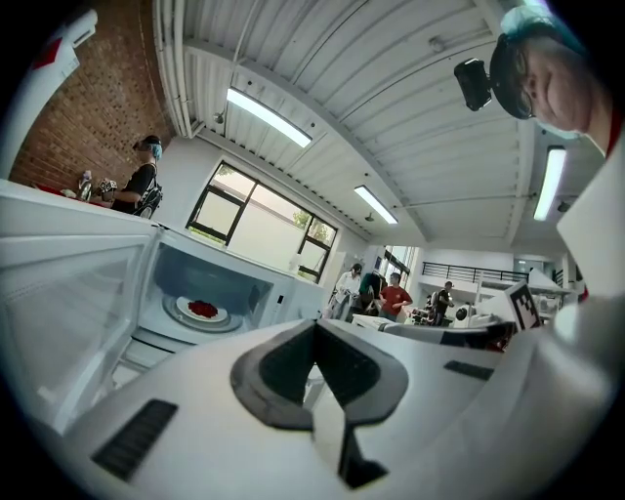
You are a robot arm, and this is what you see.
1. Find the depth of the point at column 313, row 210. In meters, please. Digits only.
3.60
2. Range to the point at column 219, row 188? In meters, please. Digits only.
2.57
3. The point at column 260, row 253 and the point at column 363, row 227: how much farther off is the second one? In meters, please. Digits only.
1.03
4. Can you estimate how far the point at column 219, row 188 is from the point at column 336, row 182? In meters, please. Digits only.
2.36
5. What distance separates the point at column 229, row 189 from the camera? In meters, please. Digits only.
2.67
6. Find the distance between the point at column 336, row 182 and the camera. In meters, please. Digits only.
2.67
